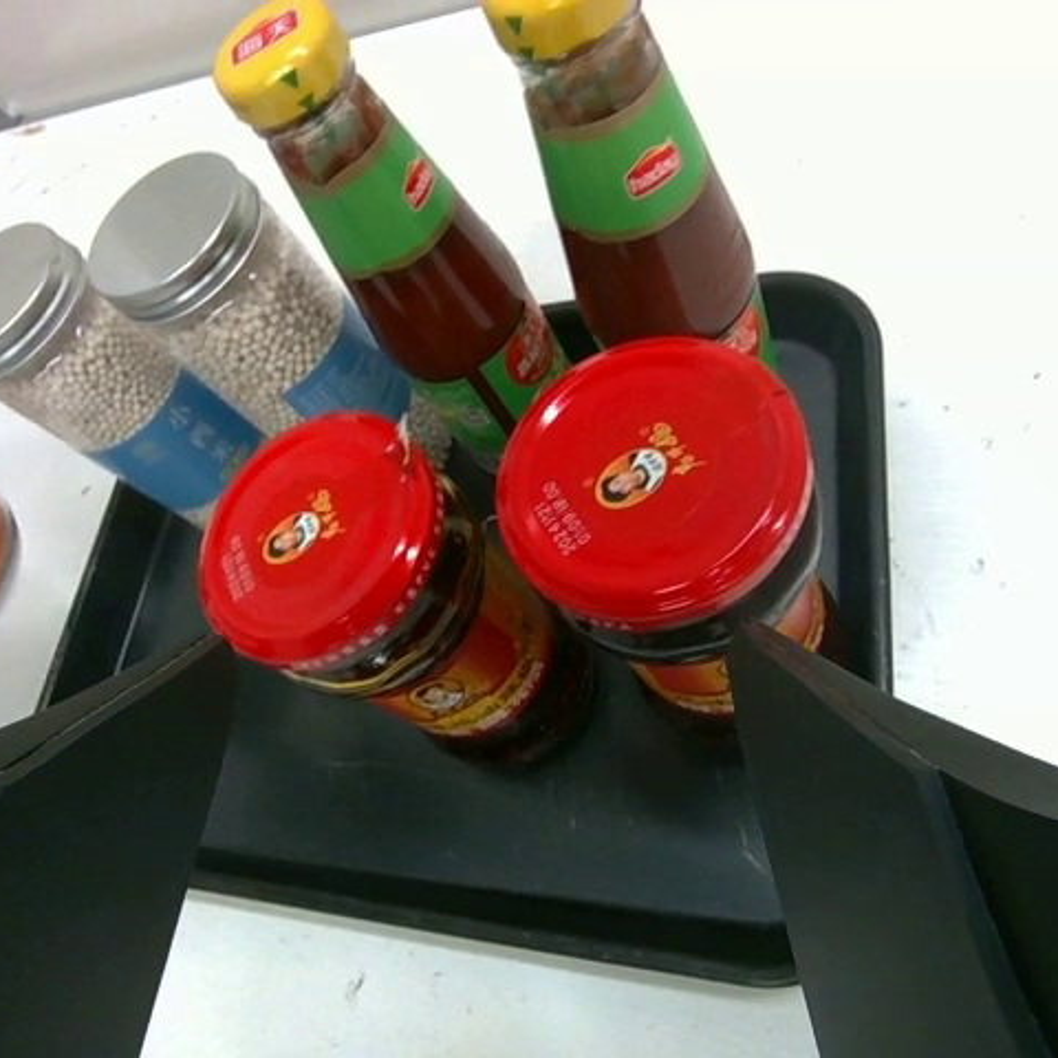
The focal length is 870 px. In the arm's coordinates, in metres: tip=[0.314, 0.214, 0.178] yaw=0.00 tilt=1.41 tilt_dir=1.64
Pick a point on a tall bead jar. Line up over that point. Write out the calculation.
Tall bead jar: at (23, 325)
Going straight down, the gripper lands at: (688, 822)
Offset right in the image ~ -0.162 m
Offset up in the image ~ 0.140 m
Image right, in the arm's axes = (cos(yaw), sin(yaw)) = (cos(0.00), sin(0.00)) = (1.000, 0.000)
Image up, in the arm's axes = (-sin(yaw), cos(yaw)) = (0.000, 1.000)
Move = offset right * image right + offset up * image up = -0.162 * (1.000, 0.000) + 0.140 * (0.000, 1.000) = (-0.162, 0.140) m
Goal = tip + move = (0.314, 0.214) + (-0.162, 0.140) = (0.152, 0.354) m
Length of the move = sqrt((-0.162)**2 + 0.140**2) = 0.214 m
Already lined up (within 0.02 m)? 0.214 >= 0.02, so no
